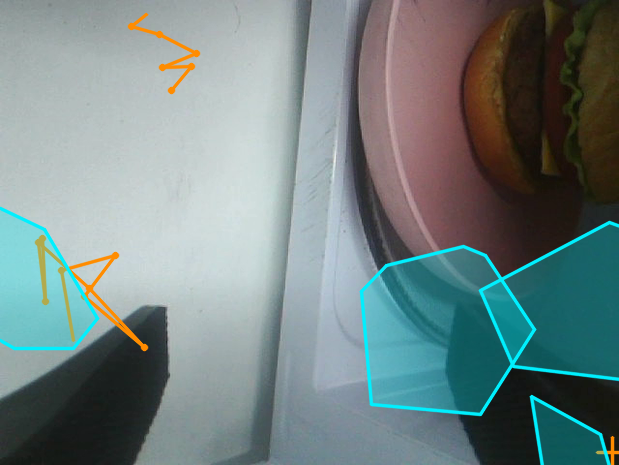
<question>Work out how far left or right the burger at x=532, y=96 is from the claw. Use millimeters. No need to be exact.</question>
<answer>Roughly 116 mm to the right.</answer>
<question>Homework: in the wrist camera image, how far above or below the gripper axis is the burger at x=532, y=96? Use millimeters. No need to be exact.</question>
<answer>Target offset 40 mm up.</answer>
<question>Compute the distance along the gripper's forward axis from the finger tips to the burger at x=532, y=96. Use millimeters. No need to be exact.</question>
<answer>149 mm in the pointing direction.</answer>
